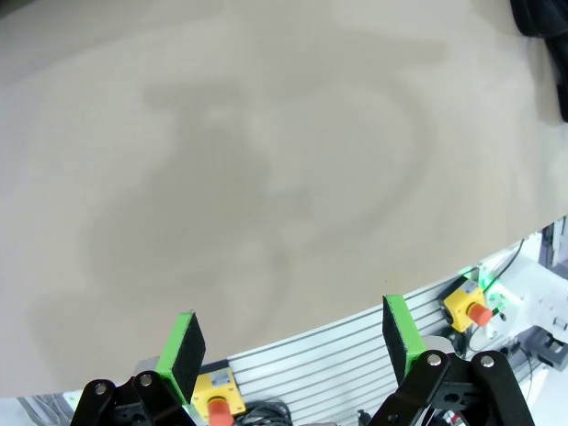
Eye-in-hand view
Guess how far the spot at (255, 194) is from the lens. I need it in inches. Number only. 11.8
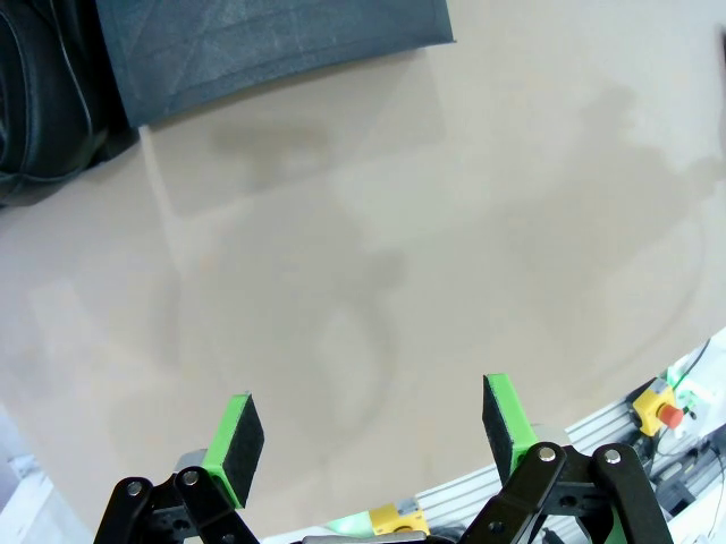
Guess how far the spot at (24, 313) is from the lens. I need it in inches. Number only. 10.7
